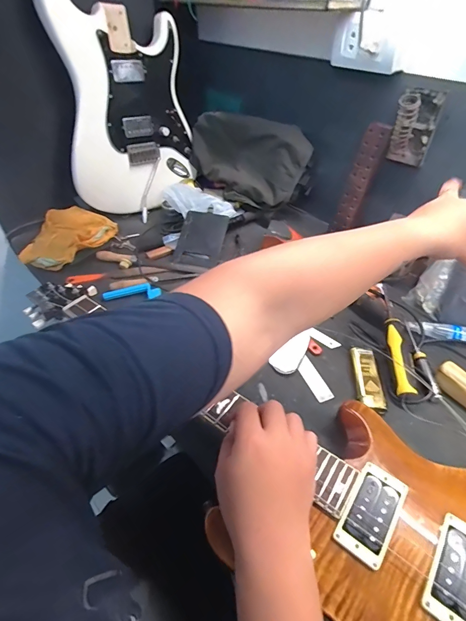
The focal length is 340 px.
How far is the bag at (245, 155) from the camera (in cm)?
82.7
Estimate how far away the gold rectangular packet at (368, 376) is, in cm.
52.3
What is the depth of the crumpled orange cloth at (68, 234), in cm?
76.1
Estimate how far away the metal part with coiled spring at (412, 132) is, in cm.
59.2
